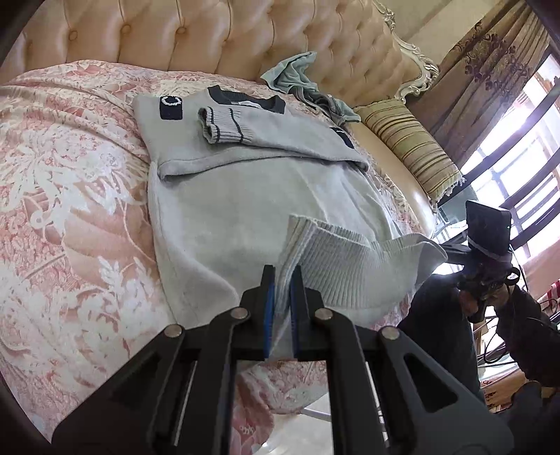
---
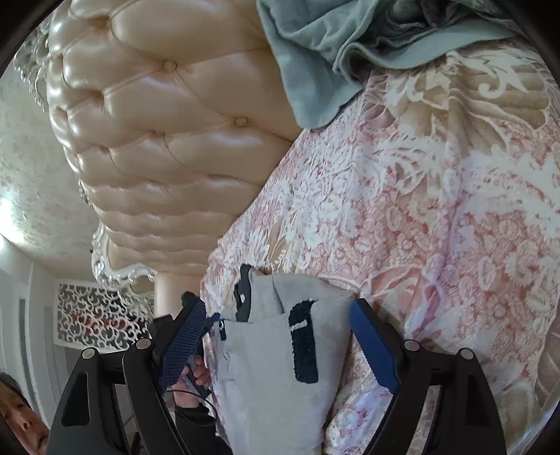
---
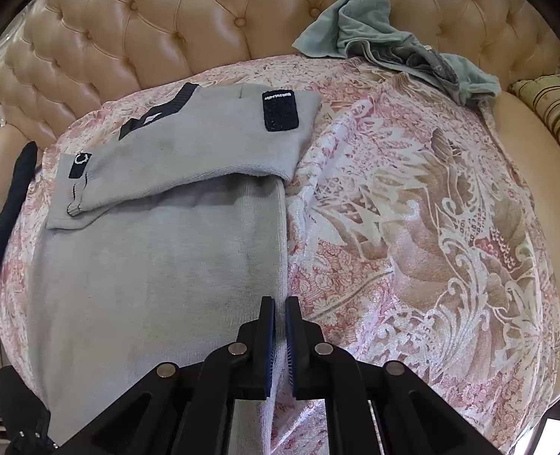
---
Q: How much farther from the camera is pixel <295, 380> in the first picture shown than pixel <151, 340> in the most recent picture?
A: 2.5 cm
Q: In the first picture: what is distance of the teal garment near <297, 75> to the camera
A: 49.1 cm
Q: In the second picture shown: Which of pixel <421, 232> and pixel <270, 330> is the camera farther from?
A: Pixel <270, 330>
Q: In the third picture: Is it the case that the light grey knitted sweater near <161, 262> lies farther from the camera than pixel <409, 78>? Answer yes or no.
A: No
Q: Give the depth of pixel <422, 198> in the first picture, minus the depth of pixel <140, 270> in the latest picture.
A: 52.1 cm
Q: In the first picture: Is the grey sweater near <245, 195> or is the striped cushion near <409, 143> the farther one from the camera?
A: The striped cushion
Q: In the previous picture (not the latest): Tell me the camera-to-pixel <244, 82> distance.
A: 19.8 cm
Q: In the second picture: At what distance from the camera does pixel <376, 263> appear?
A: 11.2 cm
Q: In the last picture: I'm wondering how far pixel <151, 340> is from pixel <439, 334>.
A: 18.4 cm
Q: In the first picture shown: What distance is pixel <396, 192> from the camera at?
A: 43.3 cm
